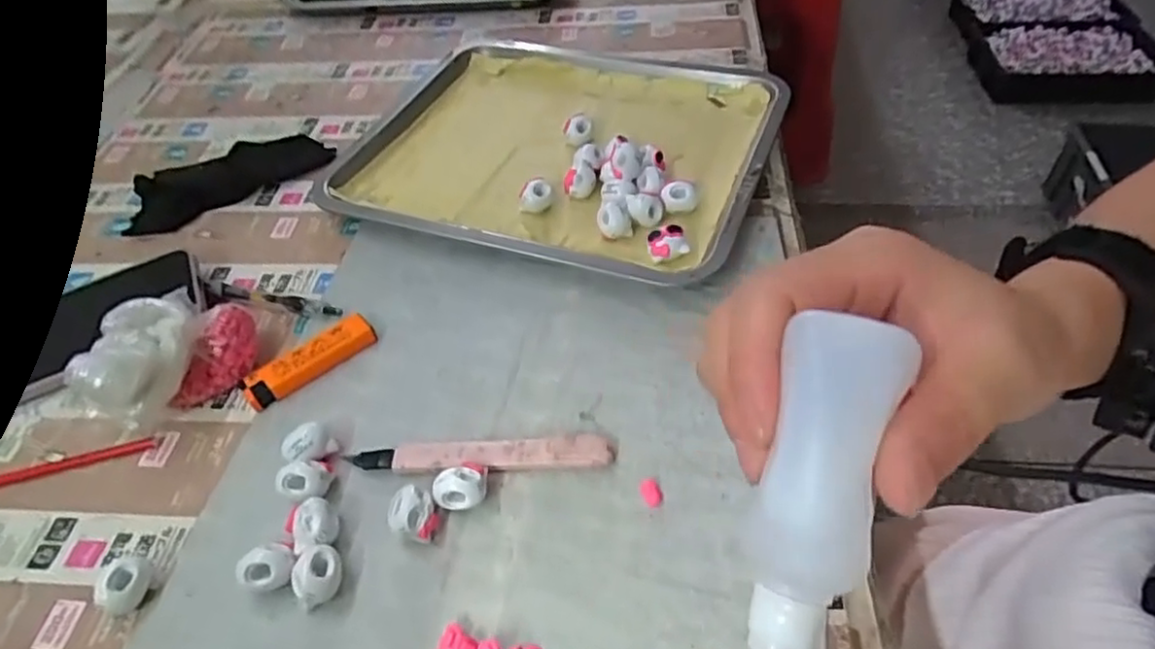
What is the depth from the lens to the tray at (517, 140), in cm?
52.9
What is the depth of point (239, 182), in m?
0.52
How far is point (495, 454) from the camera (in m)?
0.35
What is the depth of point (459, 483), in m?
0.33
